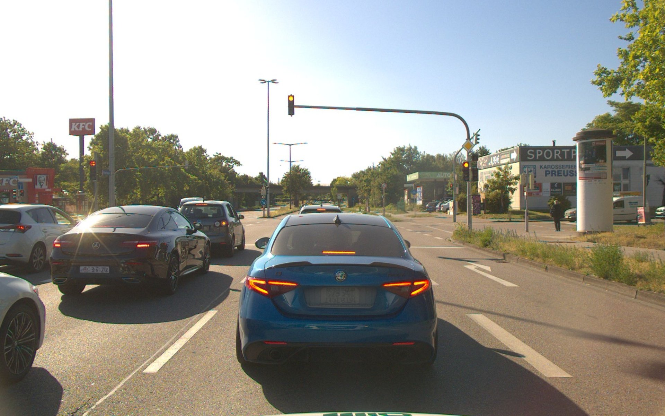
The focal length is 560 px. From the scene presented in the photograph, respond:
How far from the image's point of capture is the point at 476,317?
776cm

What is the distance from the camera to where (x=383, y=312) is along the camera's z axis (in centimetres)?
458

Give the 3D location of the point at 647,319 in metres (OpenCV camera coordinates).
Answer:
(4.39, 1.55, 7.95)

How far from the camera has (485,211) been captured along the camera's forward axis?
2197 inches

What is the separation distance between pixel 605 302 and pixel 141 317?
726cm

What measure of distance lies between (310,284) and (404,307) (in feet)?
2.61

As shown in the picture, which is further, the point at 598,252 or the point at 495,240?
the point at 495,240

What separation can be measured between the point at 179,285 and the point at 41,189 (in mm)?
69210

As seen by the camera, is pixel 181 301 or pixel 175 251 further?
pixel 175 251

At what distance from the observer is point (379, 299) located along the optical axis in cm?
459

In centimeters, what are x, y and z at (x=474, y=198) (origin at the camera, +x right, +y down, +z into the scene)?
(1362, -60, 5585)

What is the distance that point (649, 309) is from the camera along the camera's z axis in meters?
8.73

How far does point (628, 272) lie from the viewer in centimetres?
1062

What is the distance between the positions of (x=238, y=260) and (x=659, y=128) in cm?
1346

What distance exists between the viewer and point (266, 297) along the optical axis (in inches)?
183

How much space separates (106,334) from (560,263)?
35.7ft

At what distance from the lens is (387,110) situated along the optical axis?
2477 centimetres

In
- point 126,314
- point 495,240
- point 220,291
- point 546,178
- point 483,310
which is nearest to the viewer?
point 126,314

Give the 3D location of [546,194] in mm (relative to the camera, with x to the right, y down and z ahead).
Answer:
(20772, -988, 55655)

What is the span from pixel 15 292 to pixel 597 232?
19743mm

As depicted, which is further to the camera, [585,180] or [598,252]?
[585,180]

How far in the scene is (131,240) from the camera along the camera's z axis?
338 inches

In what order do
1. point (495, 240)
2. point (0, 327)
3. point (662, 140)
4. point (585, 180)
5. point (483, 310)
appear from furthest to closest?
point (585, 180) > point (495, 240) > point (662, 140) > point (483, 310) > point (0, 327)
